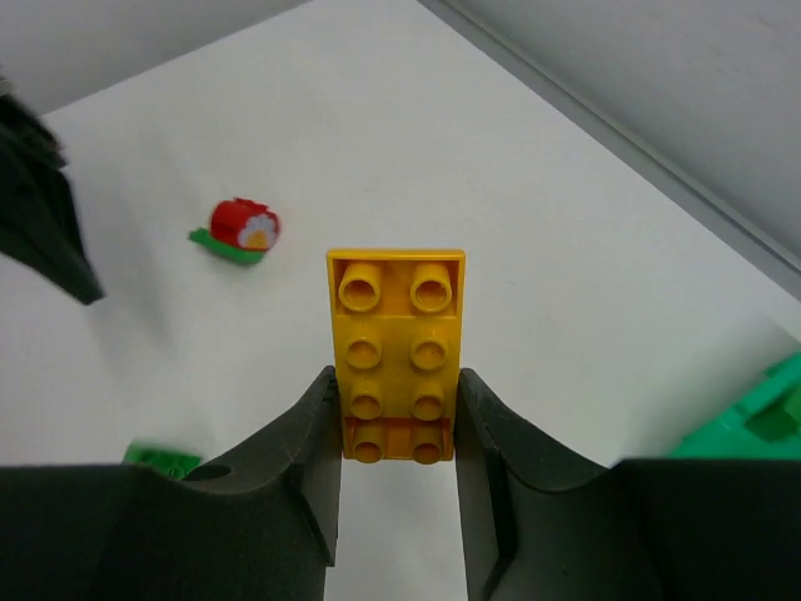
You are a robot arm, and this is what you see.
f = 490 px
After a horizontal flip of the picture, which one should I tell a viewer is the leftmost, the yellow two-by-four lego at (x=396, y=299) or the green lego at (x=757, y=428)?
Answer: the green lego
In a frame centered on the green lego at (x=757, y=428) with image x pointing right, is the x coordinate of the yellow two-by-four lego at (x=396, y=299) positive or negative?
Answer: negative
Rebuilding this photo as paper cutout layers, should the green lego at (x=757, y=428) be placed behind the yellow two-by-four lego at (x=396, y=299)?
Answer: yes
